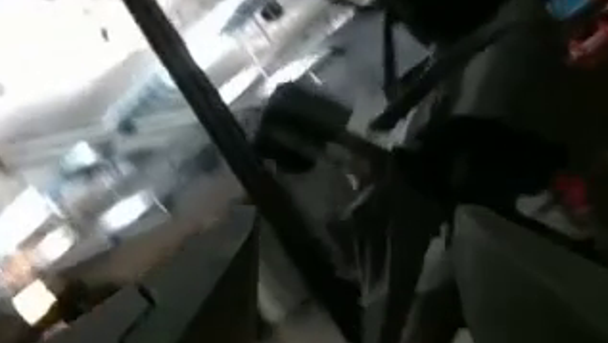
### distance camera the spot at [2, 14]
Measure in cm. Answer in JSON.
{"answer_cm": 313.9}

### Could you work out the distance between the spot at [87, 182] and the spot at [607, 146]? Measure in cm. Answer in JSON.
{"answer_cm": 487.2}

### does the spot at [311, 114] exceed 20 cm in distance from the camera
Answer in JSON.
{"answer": true}

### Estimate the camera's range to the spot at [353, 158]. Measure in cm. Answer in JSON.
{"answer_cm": 26.0}

